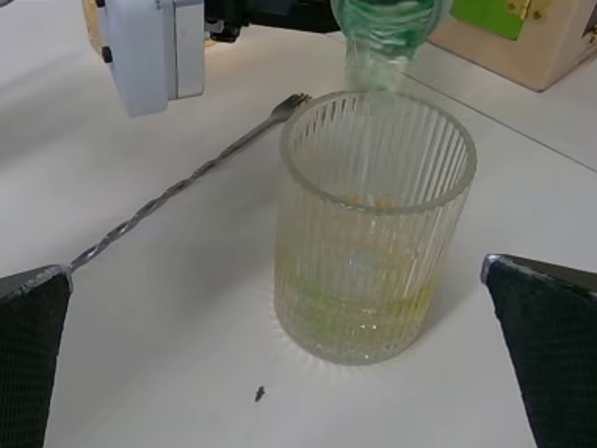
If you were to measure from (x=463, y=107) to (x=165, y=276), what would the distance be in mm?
213

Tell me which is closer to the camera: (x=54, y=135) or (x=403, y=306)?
(x=403, y=306)

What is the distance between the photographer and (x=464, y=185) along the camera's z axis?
0.204 meters

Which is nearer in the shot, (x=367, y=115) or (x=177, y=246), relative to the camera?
(x=367, y=115)

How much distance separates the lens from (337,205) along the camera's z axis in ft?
0.648

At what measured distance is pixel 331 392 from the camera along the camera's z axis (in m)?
0.256

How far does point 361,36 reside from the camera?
223 mm

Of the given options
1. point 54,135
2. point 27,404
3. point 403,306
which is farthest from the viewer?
point 54,135

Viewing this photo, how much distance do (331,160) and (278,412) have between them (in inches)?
4.10

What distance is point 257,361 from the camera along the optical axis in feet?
0.862

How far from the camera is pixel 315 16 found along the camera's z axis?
0.790 feet

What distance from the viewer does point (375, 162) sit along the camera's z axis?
0.257m

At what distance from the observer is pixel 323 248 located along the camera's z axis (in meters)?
0.216

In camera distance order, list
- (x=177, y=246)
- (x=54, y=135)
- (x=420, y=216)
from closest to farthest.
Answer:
(x=420, y=216) → (x=177, y=246) → (x=54, y=135)

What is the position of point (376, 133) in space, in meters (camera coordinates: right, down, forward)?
(0.030, -0.035, 0.250)

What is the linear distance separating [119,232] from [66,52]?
18.1cm

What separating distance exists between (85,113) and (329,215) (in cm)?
22.8

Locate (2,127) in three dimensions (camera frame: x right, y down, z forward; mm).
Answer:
(-180, -59, 357)

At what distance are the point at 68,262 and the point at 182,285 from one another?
0.058 meters

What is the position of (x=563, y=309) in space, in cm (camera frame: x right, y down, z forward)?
(3.5, 1.1, 8.6)

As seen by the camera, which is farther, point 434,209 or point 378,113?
point 378,113

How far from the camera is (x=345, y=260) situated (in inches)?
8.46

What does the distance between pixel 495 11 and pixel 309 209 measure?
24.9 cm
